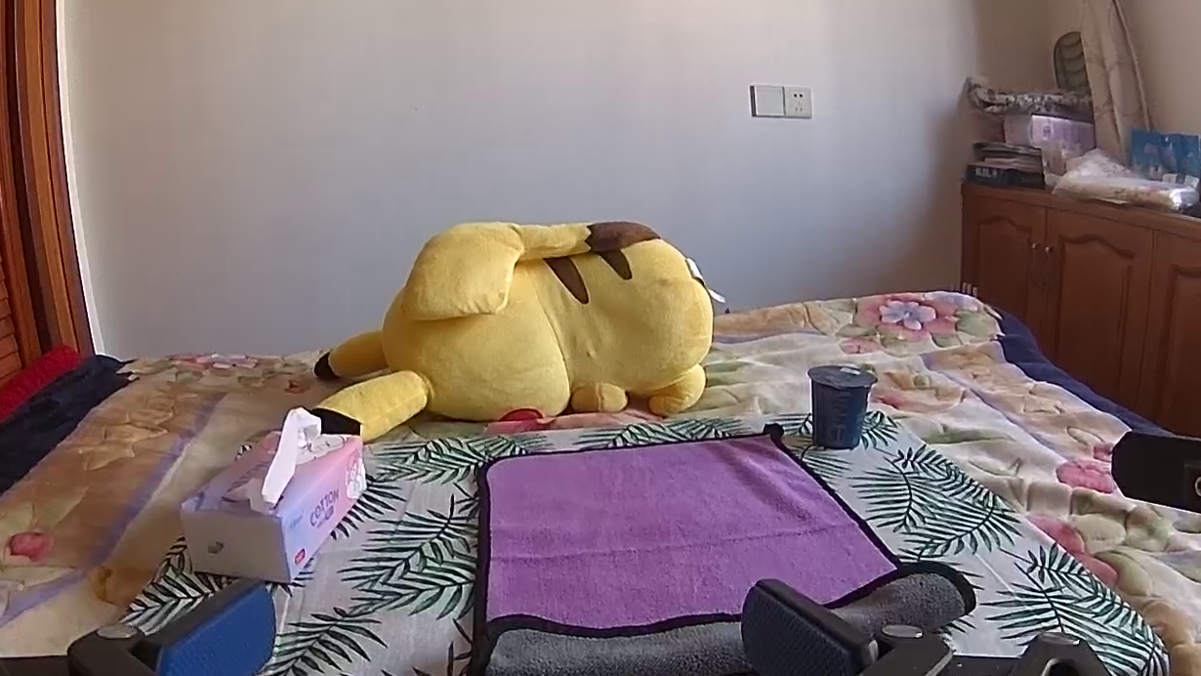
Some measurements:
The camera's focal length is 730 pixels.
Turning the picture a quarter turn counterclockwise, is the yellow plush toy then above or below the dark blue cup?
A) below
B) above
A
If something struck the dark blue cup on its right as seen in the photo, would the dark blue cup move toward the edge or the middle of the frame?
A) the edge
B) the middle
B
